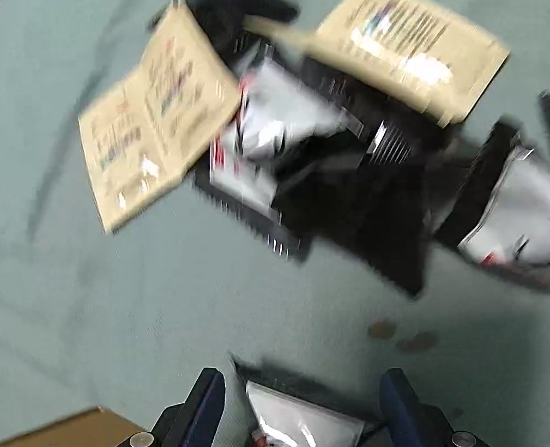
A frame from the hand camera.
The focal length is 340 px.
* **the white-faced packet at (303, 430) compared to pixel (15, 275), nearer:** The white-faced packet at (303, 430)
* **proximity winner pixel (198, 407) vs pixel (356, 301):** Pixel (198, 407)
* **pixel (528, 230) range from camera:** 81 mm
* **pixel (542, 218) distance to camera:** 79 mm
